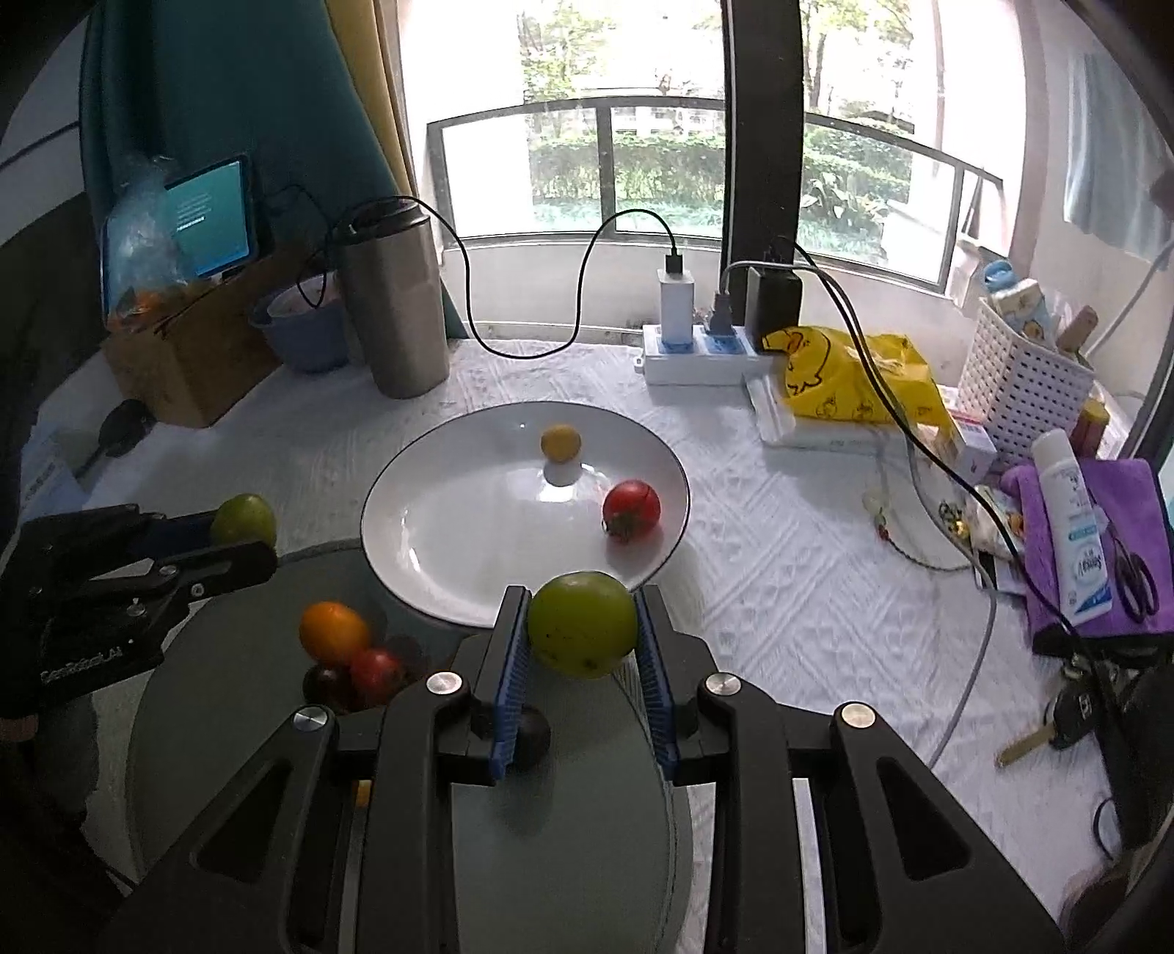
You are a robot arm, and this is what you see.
Prompt: Write the position of the power strip relative to the camera as x, y, z, in mm, using the axes x forward, y left, z up.
Response: 354, -97, 104

Prompt: pos of the steel tumbler relative to cam, x forward, y left, z up, in mm
Response: 324, 147, 137

